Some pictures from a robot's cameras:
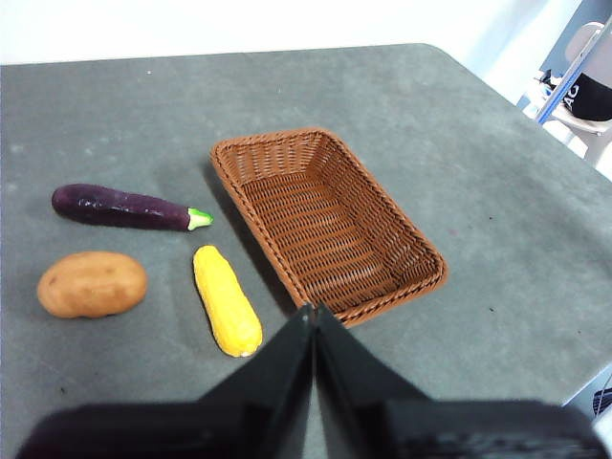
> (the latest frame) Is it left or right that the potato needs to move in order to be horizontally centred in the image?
Right.
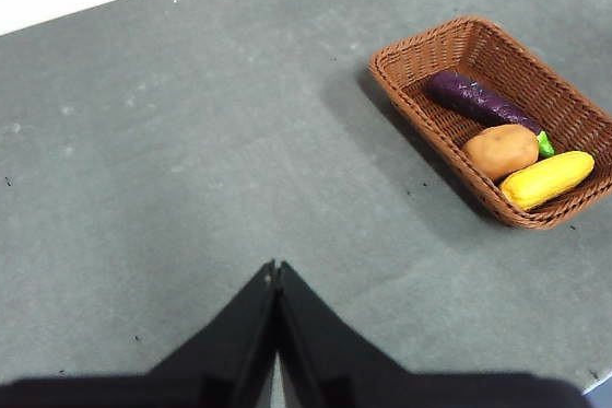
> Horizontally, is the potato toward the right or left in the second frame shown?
Right.
